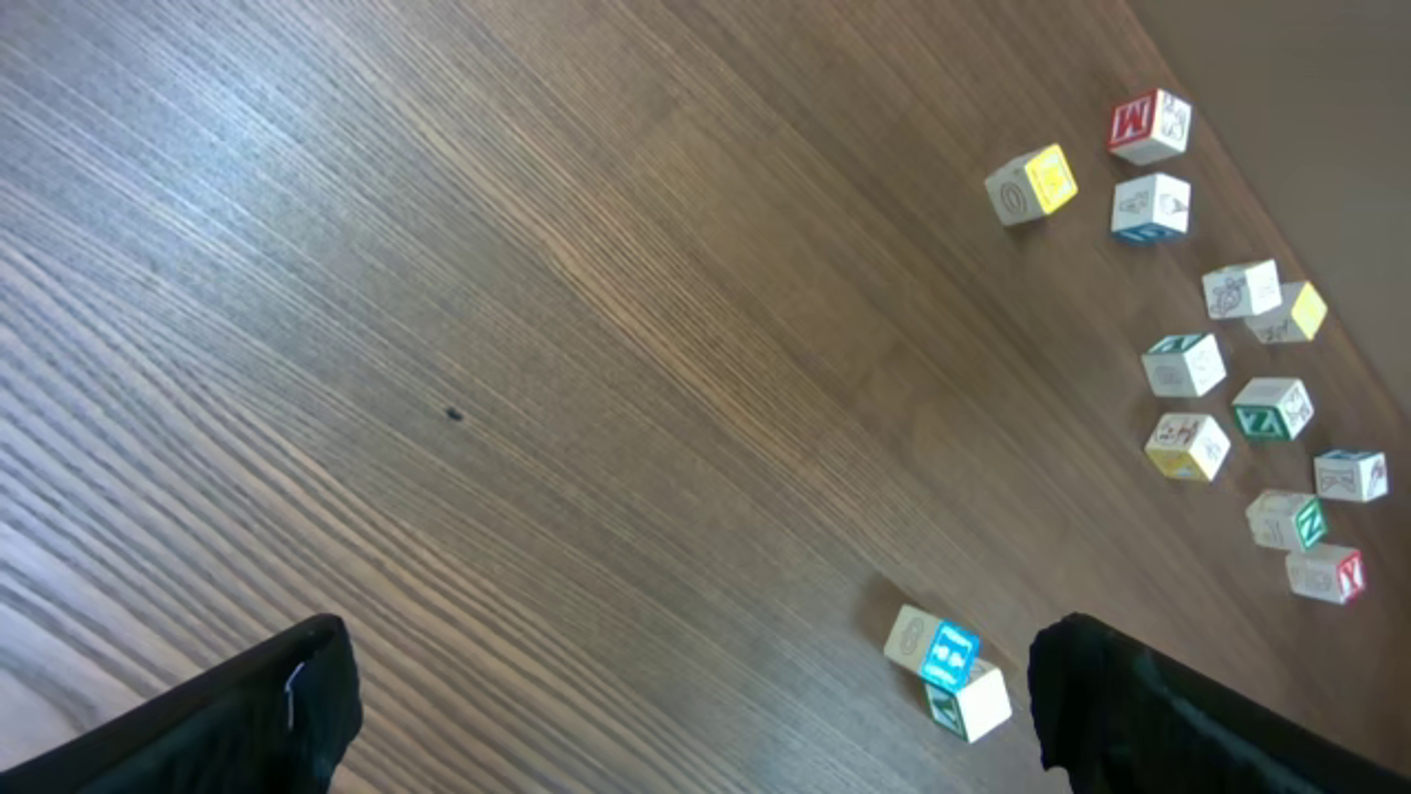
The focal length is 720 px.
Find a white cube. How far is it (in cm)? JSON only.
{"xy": [1242, 290], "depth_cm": 45.3}
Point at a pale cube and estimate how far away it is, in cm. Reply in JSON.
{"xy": [1187, 444], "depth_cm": 42.9}
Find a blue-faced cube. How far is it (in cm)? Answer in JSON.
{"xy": [1154, 197], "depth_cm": 41.6}
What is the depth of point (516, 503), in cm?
30.6
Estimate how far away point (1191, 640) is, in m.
0.467
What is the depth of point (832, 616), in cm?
36.4
